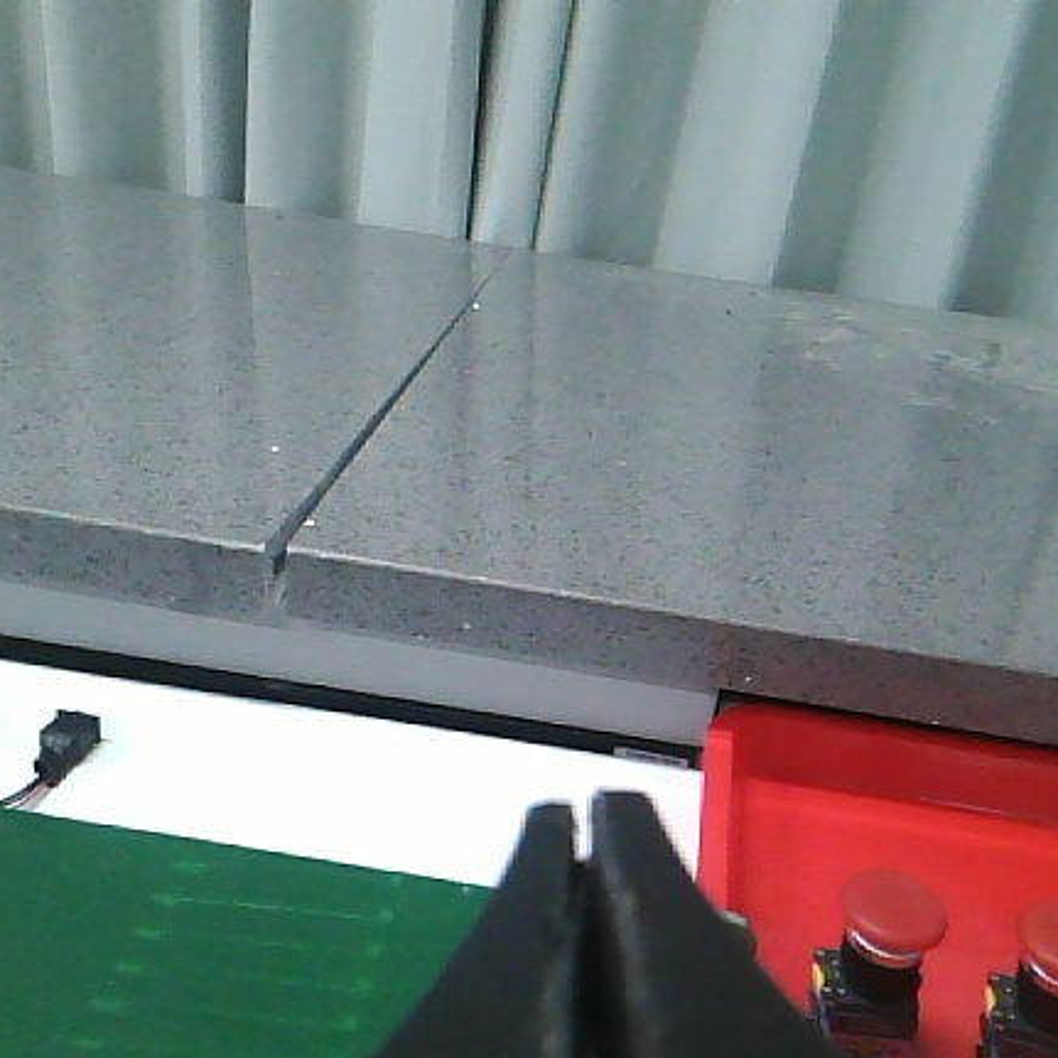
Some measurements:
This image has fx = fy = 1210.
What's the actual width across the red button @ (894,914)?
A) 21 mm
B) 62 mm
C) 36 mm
C)
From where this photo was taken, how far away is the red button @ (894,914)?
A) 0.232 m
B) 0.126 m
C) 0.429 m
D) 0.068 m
C)
